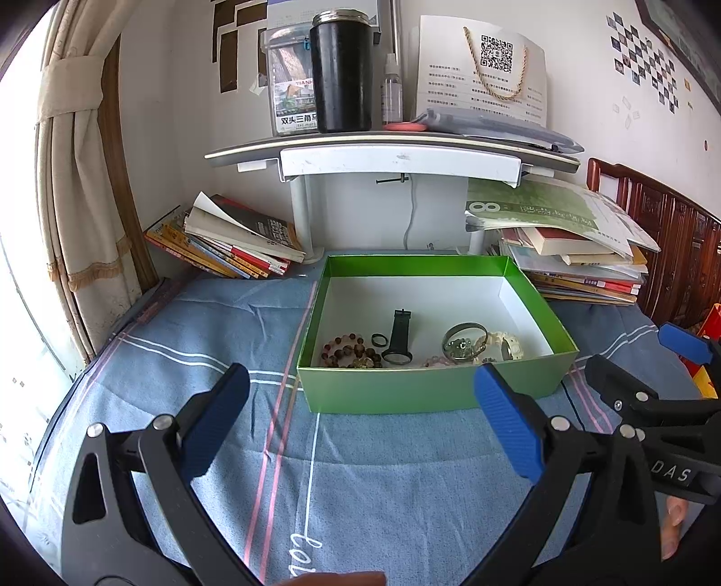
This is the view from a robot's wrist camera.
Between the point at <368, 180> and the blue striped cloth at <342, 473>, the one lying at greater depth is the point at <368, 180>.
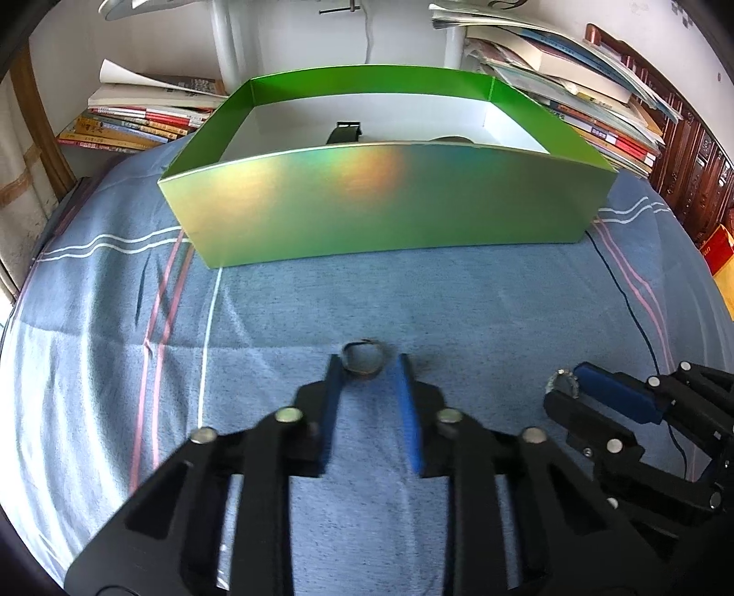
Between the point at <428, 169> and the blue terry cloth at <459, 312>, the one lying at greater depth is the blue terry cloth at <459, 312>.
